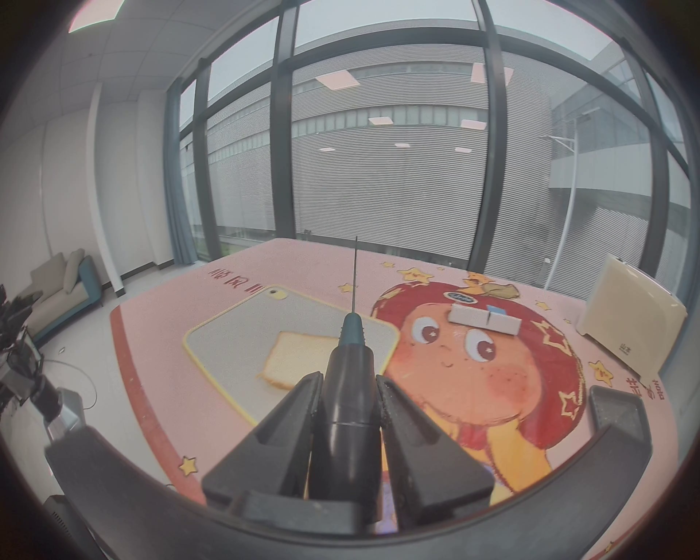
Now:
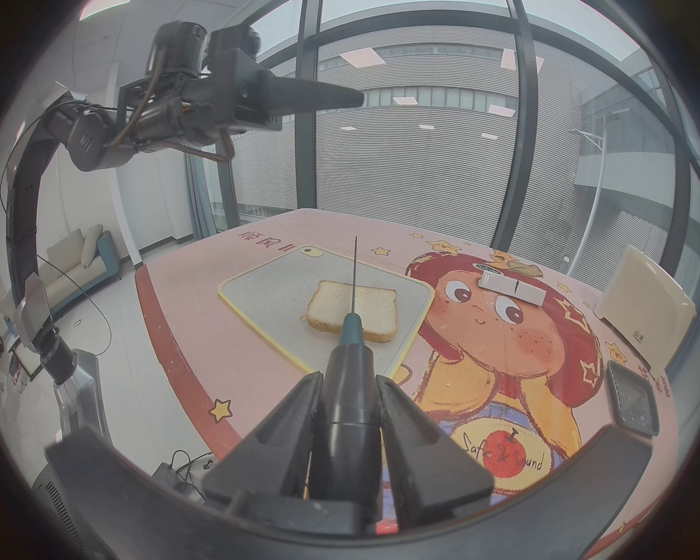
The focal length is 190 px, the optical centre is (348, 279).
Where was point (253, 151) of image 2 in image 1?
[232, 174]
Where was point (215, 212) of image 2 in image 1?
[196, 234]
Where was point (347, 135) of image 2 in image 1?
[325, 156]
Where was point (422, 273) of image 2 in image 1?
[388, 312]
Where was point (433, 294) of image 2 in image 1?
[398, 336]
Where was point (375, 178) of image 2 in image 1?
[352, 198]
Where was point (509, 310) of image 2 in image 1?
[480, 345]
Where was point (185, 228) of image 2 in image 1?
[166, 253]
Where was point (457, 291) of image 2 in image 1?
[425, 330]
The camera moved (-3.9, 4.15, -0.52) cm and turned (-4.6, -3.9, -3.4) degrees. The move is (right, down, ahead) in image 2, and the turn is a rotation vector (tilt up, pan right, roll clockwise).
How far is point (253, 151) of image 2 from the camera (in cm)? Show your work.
In image 1: (232, 174)
Lens distortion: too large to triangulate
Depth by eye ≈ 169.8 cm
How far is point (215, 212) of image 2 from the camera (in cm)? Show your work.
In image 1: (196, 234)
Lens distortion: too large to triangulate
Depth by eye ≈ 253.5 cm
